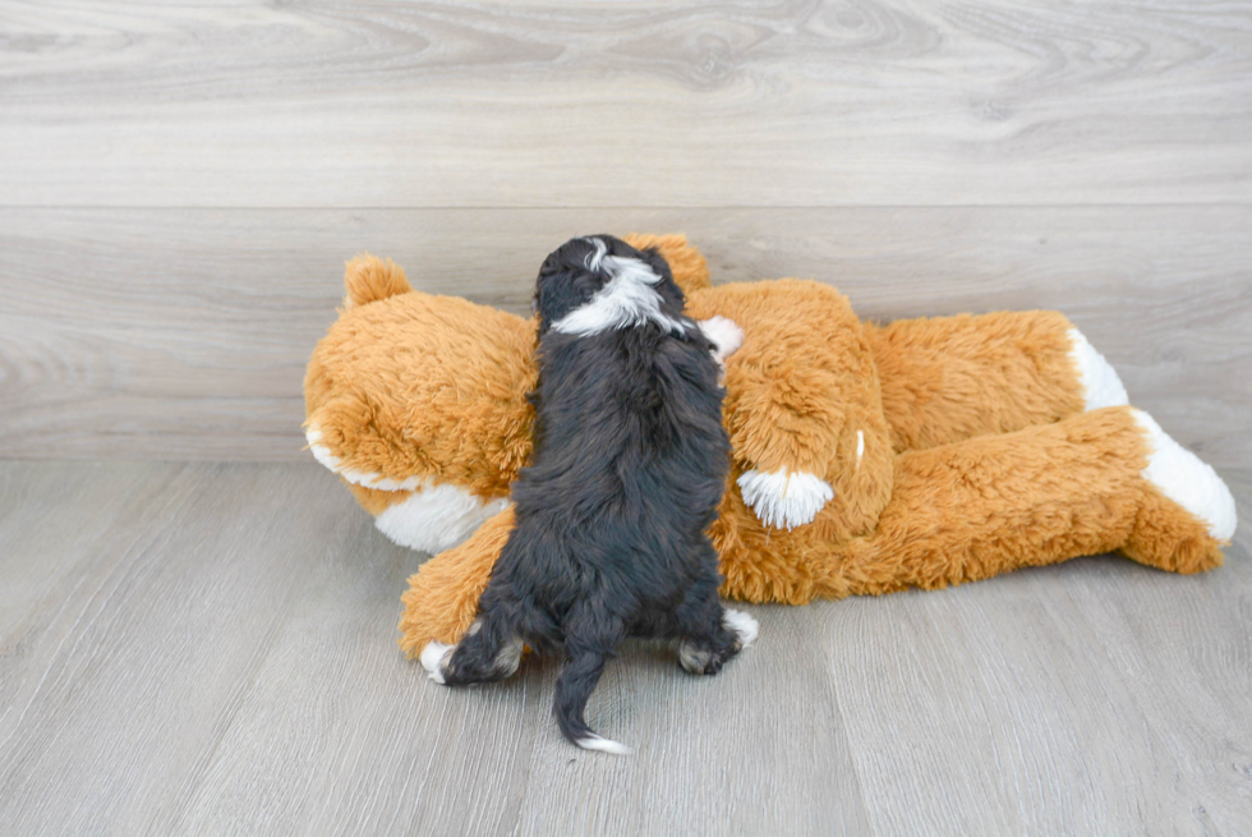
breadth of the black and white puppy near column 610, row 488	4.1 inches
the plush fox toy near column 796, row 427 width, estimated	7.7 inches
the plush fox toy near column 796, row 427 span	22.0 inches
